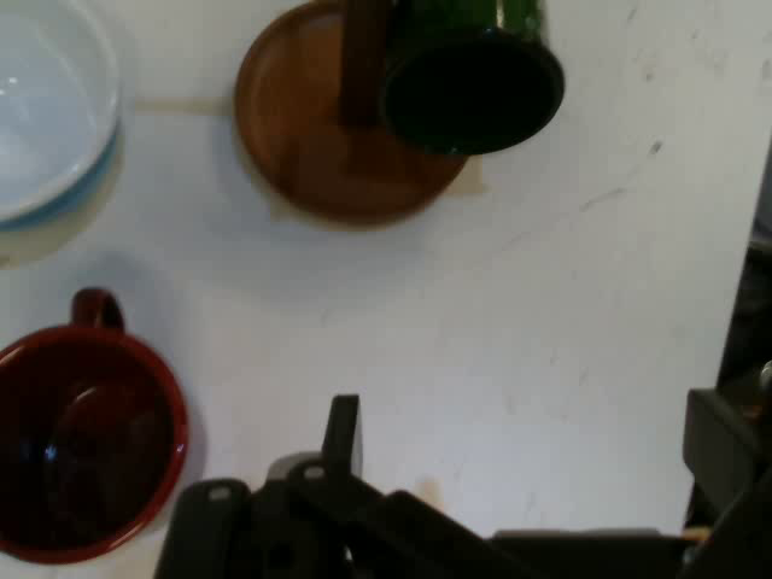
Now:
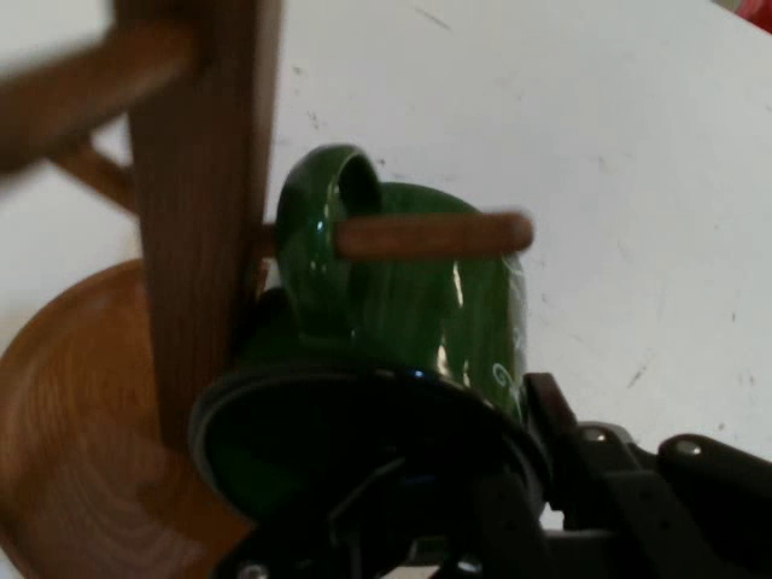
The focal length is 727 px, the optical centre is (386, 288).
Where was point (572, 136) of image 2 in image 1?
out of view
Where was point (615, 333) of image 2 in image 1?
out of view
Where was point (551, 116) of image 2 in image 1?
out of view
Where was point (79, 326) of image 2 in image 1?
[267, 64]
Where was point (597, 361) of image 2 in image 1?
[600, 16]
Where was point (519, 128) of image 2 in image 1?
out of view
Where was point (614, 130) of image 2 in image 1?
out of view
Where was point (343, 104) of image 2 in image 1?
out of view
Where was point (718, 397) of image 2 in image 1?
[688, 22]
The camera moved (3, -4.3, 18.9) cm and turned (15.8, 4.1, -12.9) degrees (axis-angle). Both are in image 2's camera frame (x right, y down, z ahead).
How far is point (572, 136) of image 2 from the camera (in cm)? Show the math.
In image 1: out of view, so can't triangulate
Depth ≈ 41.7 cm
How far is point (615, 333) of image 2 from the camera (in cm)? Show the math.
In image 1: out of view, so can't triangulate
Depth ≈ 35.1 cm
